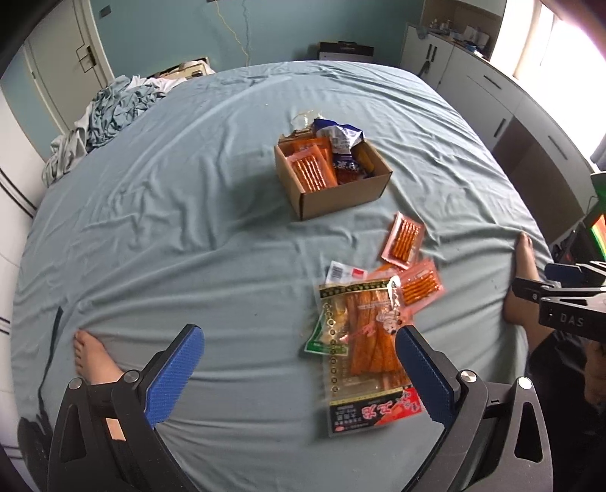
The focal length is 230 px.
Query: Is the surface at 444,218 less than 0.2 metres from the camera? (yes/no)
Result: No
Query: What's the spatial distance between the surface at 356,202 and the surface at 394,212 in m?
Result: 0.080 metres
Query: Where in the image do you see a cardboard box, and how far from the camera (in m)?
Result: 343,201, 0.398 metres
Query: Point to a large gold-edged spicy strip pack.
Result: 360,344
